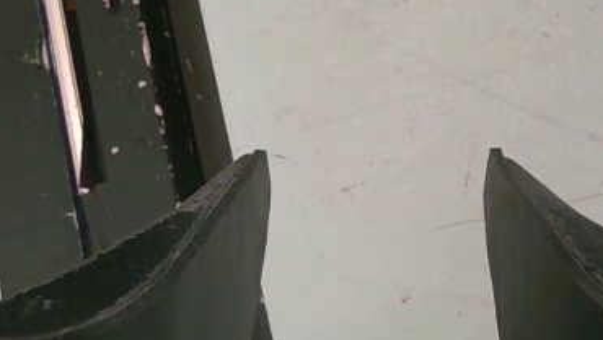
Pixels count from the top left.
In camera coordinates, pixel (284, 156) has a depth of 0.360 meters.
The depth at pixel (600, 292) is 0.077 meters.
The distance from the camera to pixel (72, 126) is 0.402 meters.
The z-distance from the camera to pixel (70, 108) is 0.402 meters.
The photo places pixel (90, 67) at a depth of 0.400 meters.
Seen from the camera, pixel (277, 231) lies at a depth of 0.362 meters.
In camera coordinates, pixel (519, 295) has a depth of 0.114 meters.
